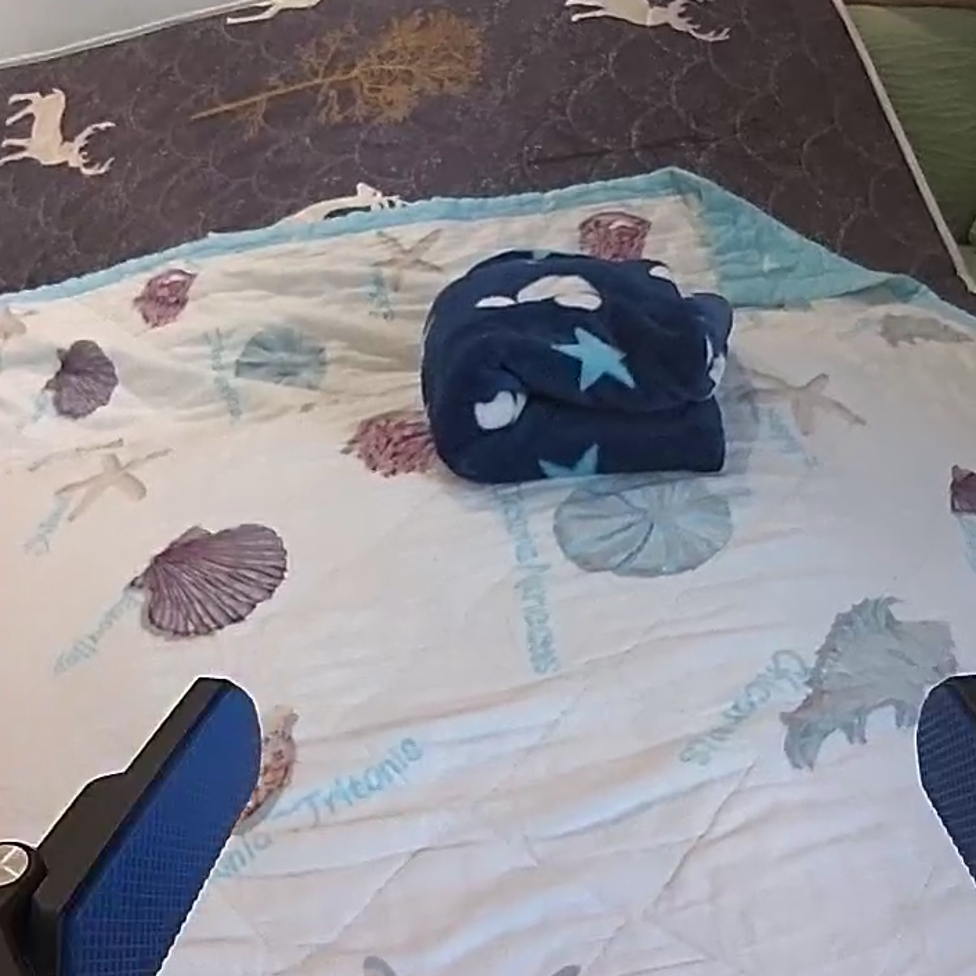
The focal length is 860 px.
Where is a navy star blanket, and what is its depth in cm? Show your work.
Pixel: (557, 364)
Opposite edges: (422, 367), (723, 367)
Span in pixels = 723 - 422 = 301 px
Physical span ≈ 20.2 cm
Distance = focal length · physical span / span in pixels = 860 · 20.2 / 301 = 57.7 cm
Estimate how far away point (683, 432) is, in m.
0.555
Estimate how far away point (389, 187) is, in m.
1.076
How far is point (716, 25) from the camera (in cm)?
118.0
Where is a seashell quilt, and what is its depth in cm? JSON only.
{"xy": [596, 937], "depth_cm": 28.2}
